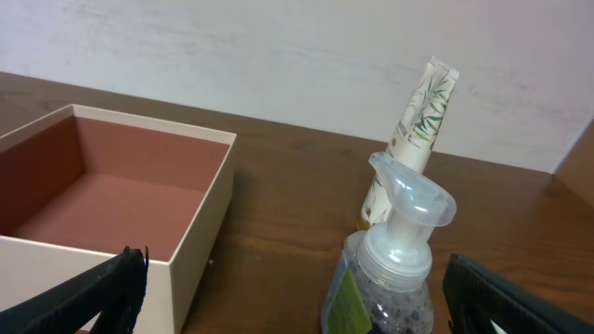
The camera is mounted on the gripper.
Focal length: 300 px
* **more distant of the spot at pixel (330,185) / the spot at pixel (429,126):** spot at pixel (330,185)
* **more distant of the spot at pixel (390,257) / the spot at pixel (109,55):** spot at pixel (109,55)
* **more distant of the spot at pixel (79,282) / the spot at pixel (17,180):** spot at pixel (17,180)
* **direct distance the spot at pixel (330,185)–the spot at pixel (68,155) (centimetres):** 33.5
